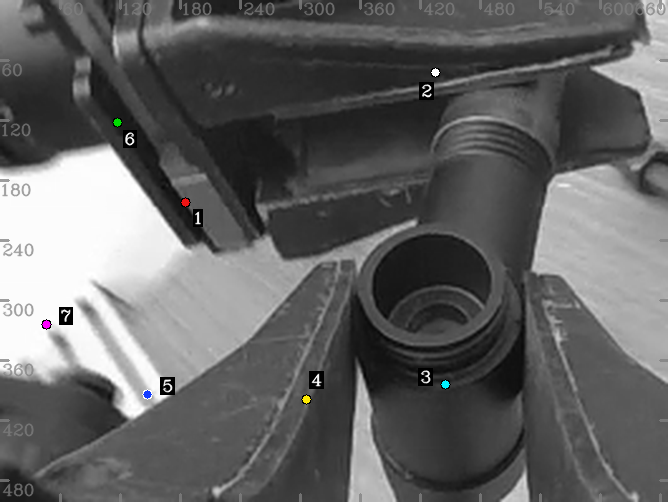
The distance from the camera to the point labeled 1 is 20.3cm.
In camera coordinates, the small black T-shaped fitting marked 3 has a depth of 12.8cm.
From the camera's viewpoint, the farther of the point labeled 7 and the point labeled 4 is the point labeled 7.
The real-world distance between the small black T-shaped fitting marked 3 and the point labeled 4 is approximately 3.6cm.
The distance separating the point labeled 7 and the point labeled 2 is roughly 62.6cm.
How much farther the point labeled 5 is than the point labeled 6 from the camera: 43.9cm.
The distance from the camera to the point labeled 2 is 16.6cm.
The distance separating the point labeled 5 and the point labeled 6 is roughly 45.8cm.
